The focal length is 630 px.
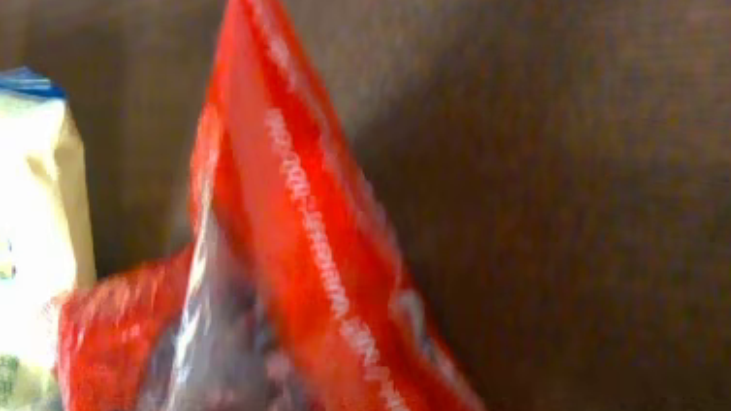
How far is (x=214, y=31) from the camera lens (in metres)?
0.173

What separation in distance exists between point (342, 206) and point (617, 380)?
57 mm

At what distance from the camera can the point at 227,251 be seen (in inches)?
3.40

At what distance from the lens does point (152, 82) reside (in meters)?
0.192

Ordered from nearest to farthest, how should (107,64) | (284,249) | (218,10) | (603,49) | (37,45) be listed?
(284,249), (603,49), (218,10), (107,64), (37,45)

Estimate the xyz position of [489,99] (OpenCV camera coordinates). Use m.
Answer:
(0.023, -0.020, 0.120)

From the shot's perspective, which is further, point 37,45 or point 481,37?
point 37,45

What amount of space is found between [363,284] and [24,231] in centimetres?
13.7

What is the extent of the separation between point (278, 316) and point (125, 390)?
7.0cm

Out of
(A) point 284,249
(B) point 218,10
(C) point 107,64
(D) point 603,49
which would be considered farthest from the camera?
(C) point 107,64

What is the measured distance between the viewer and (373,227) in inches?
3.34

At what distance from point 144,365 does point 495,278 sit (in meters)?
0.075

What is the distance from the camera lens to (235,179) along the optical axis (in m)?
0.087

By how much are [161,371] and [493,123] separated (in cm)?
8.3

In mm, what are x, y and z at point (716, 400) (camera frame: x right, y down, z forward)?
(53, 29, 94)

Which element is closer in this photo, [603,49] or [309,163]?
[309,163]

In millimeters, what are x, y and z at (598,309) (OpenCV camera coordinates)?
(39, 17, 106)

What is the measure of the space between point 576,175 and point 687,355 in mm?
33

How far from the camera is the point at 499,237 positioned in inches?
4.63

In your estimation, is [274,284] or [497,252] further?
[497,252]

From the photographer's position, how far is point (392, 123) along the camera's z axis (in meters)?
0.134

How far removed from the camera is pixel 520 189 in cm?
11.5

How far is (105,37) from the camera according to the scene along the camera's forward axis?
211 mm
